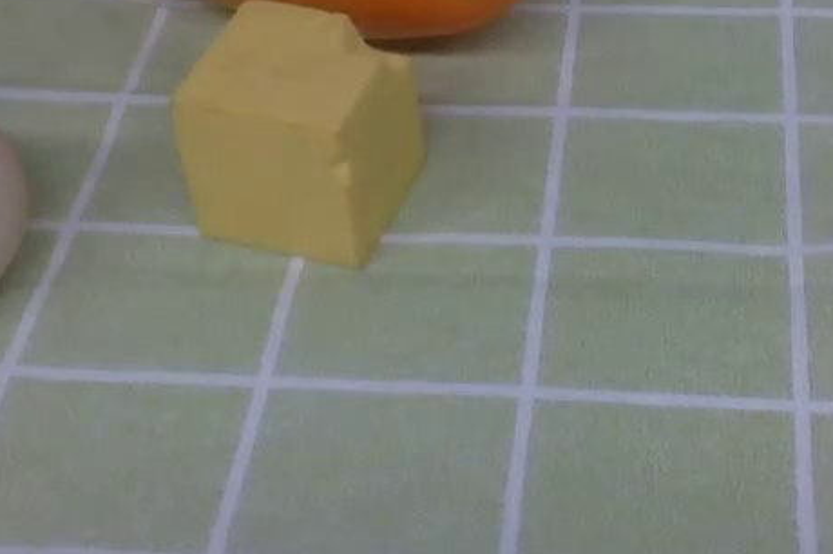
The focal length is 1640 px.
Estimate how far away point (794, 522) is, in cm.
26.9
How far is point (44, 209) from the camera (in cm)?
33.8
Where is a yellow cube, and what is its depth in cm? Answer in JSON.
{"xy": [299, 114], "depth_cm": 29.9}
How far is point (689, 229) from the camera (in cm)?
32.2
